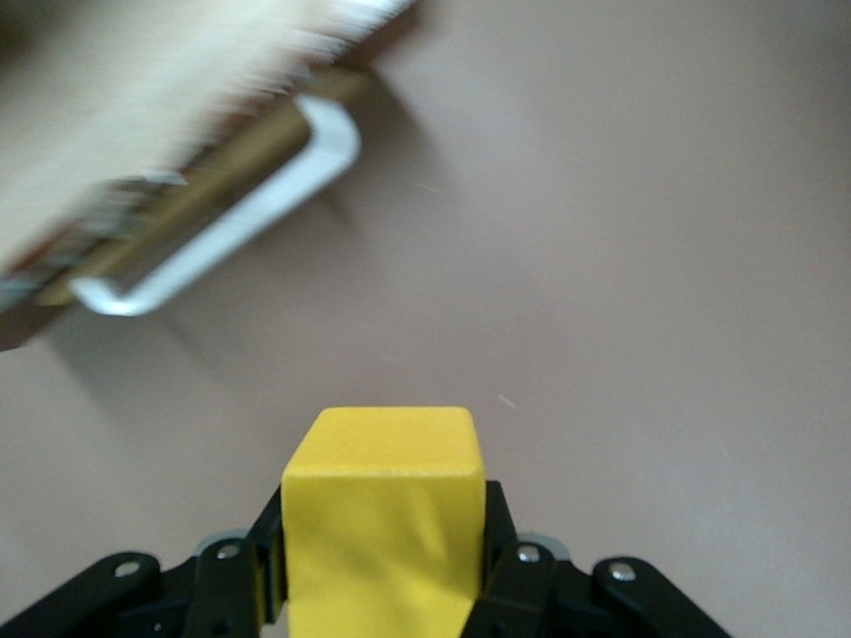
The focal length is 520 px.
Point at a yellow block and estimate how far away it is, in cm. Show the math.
Location: (382, 492)
Endpoints: (283, 523), (483, 523)
Apparent size = 483 - 283 = 200 px
Real size ≈ 5.3 cm
Distance from the camera = focal length · real size / apparent size = 520 · 5.3 / 200 = 13.8 cm
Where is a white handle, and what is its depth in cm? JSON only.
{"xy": [333, 146], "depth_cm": 29.4}
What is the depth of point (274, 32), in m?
0.290
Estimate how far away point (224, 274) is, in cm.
42.3
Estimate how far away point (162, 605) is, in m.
0.104
